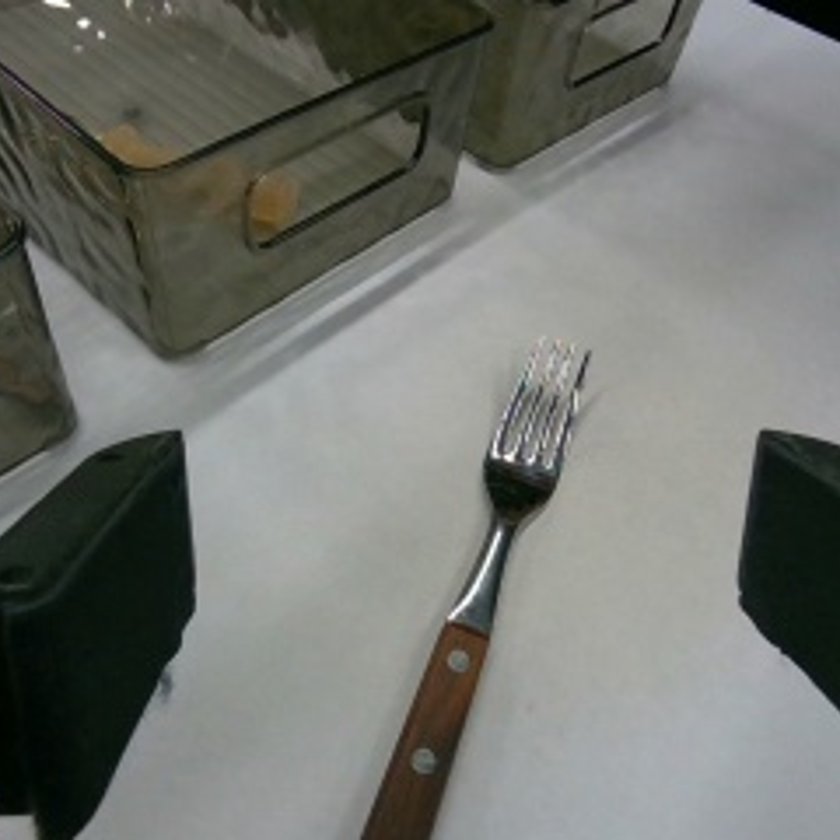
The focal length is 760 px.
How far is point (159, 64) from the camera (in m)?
0.362
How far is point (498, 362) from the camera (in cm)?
27.6
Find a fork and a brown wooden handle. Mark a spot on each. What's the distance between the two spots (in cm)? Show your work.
Fork: pixel (519, 467), depth ≈ 24.5 cm
Brown wooden handle: pixel (418, 775), depth ≈ 18.1 cm
Offset across the image ≈ 7.8 cm
Depth offset = 24.5 − 18.1 = 6.4 cm
Distance = √(offset across the image² + depth offset²) = √(7.8² + 6.4²) = 10.1 cm
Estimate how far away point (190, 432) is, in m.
0.242
